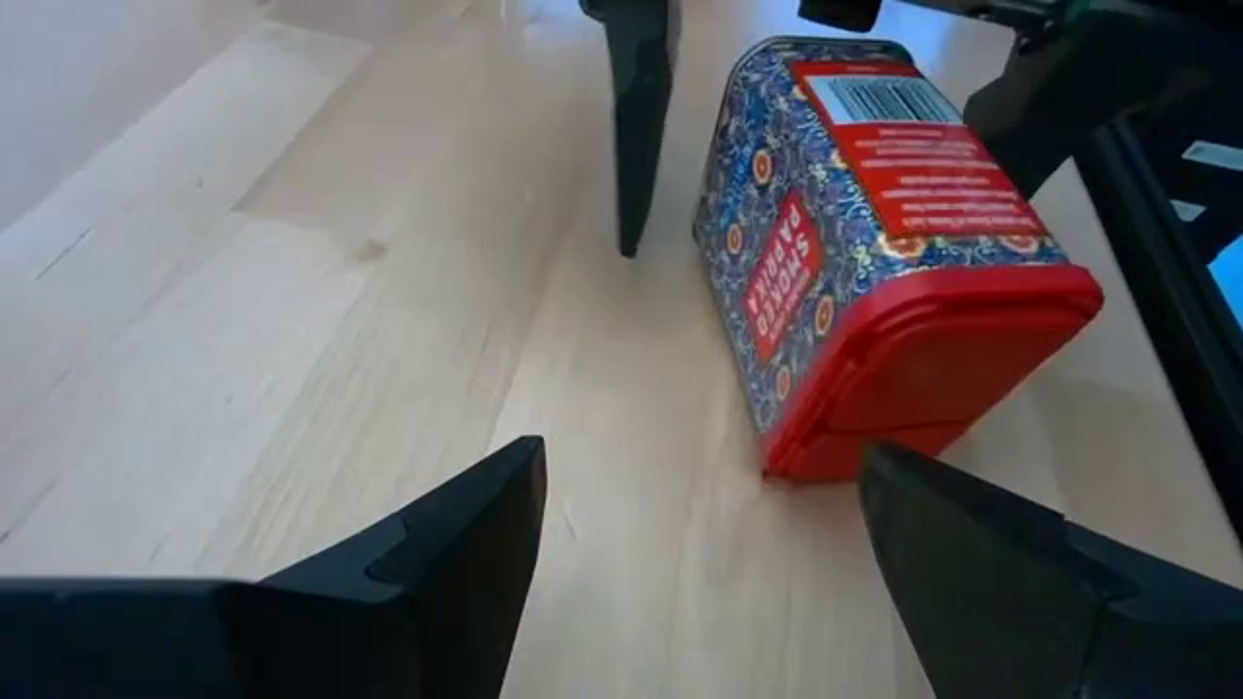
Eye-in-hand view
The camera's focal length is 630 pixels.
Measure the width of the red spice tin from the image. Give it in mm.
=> 92 millimeters
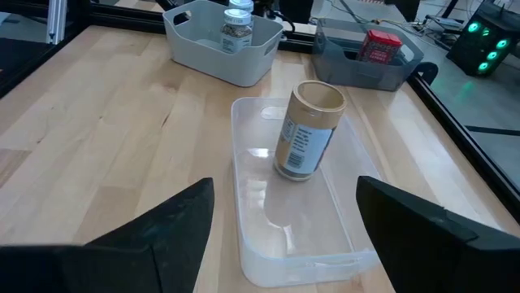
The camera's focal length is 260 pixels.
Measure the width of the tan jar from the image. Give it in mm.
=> 55 millimeters
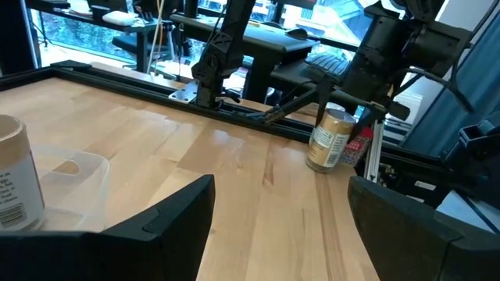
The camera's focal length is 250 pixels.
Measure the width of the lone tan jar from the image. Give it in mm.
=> 64 millimeters
